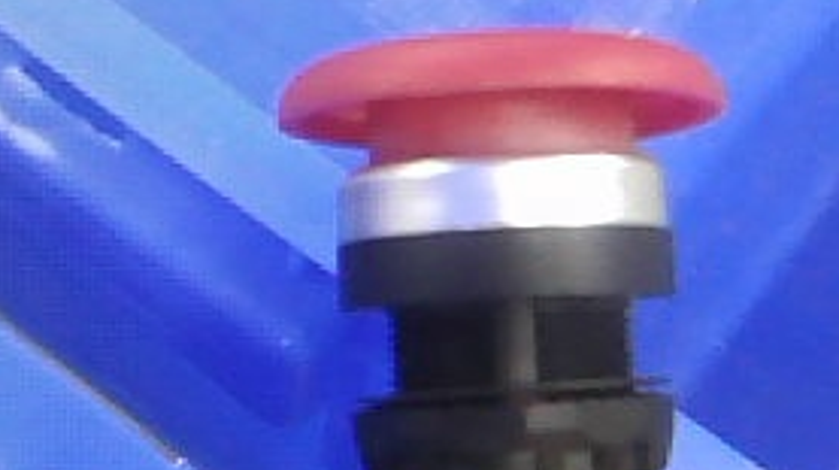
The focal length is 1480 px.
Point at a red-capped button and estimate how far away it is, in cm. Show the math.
Position in the image: (543, 89)
Edges: (279, 105), (720, 82)
Size in the image = sqrt((720 - 279)^2 + (105 - 82)^2) = 442 px
Actual size ≈ 3.4 cm
Distance from the camera = focal length * actual size / size in the image = 1480 * 3.4 / 442 = 11.4 cm
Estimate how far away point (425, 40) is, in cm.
10.6
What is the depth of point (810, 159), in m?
0.454
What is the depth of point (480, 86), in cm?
10.7
